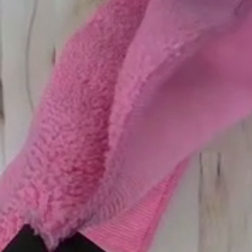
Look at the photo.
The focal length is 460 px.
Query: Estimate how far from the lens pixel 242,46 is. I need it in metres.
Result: Somewhere near 0.284 metres.
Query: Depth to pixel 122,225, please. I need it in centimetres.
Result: 28.2 centimetres from the camera.
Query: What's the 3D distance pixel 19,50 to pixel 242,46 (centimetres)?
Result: Roughly 13.2 centimetres.
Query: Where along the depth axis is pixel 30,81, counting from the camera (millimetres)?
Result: Estimated at 298 millimetres.
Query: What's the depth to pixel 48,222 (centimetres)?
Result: Maybe 10.0 centimetres.
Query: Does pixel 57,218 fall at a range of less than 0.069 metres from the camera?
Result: no
